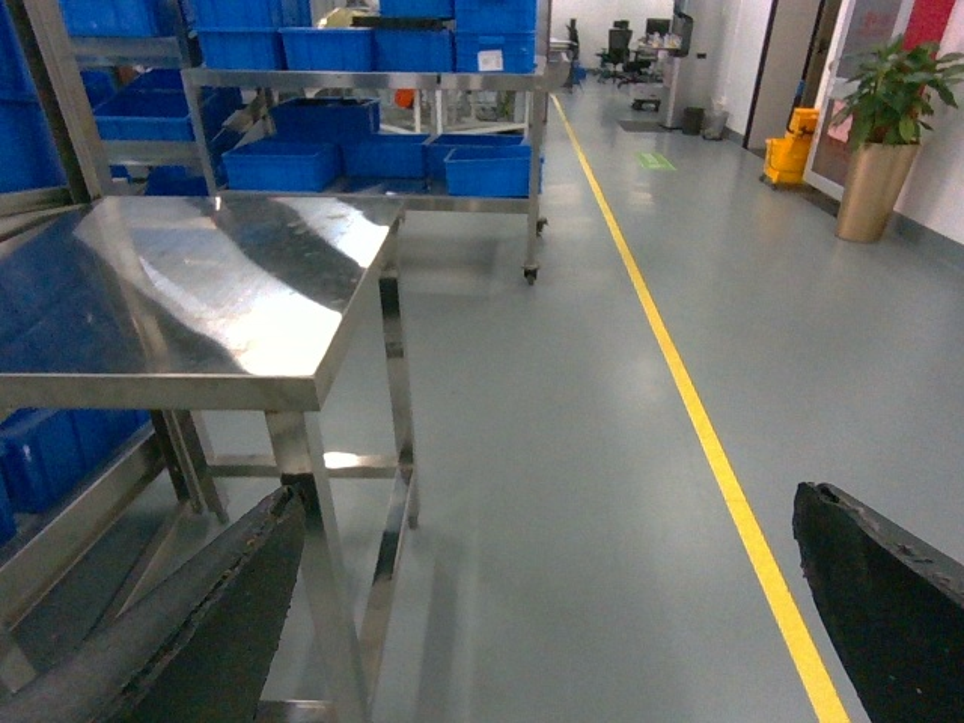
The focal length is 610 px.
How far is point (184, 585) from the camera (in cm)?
7.4
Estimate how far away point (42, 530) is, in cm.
104.6
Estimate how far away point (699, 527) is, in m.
1.49
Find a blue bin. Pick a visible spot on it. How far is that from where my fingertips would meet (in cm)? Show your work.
Where the fingertips would meet: pixel (545, 513), depth ≈ 10.1 cm
Blue bin: pixel (430, 48), depth ≈ 252.5 cm
Ahead = object depth - fingertip depth = 252.5 - 10.1 = 242.4 cm
Right of the fingertips ≈ -26.9 cm
Down from the fingertips ≈ -139.9 cm
Distance = √(ahead² + right² + down²) = √(242.4² + (-26.9)² + (-139.9)²) = 281.2 cm
